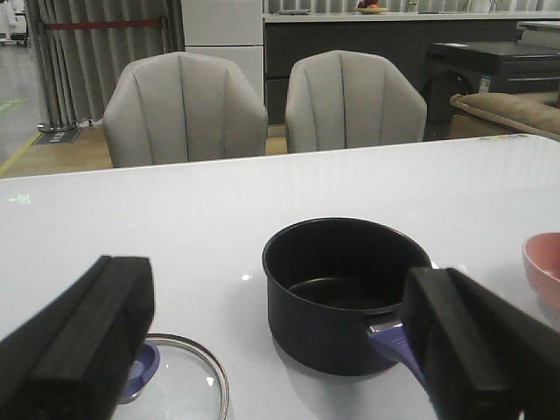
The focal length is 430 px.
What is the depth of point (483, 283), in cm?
53.1
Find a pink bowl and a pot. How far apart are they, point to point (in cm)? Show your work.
Pink bowl: at (541, 248), depth: about 52.4 cm
Pot: at (335, 270), depth: about 53.1 cm
Gap in the image plane: about 24.9 cm
Depth gap = 53.1 - 52.4 = 0.7 cm
Total distance = sqrt(gap in the image plane^2 + depth gap^2) = sqrt(24.9^2 + 0.7^2) = 24.9 cm
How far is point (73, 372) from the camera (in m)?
0.070
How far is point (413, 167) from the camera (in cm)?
90.9
